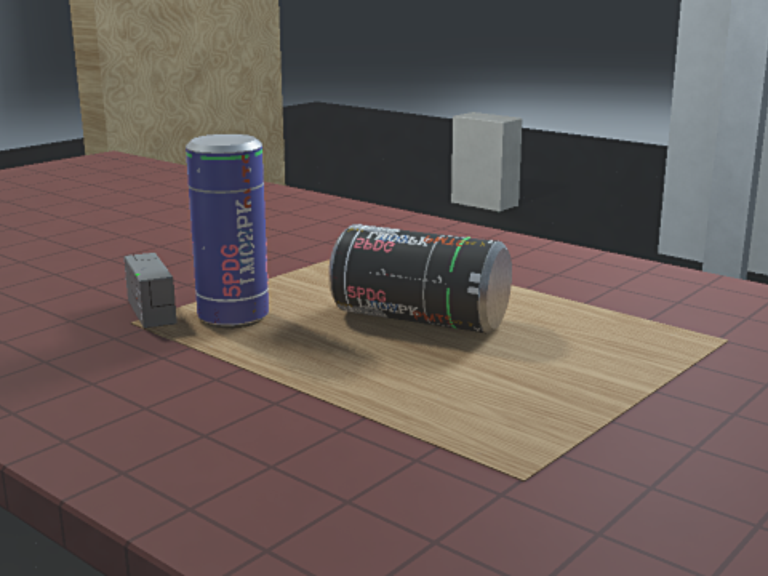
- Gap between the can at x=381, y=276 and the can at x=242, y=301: 1.8 inches
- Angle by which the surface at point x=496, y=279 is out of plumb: 1 deg
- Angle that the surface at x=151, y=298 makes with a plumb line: 0 deg
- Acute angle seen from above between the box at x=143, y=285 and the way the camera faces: 23 deg
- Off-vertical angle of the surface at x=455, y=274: 29 deg
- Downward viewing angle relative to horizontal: 19 deg
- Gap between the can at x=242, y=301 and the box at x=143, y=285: 0.6 inches
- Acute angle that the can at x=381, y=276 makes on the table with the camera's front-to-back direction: 66 deg
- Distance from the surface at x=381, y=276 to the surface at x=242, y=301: 4.0 inches
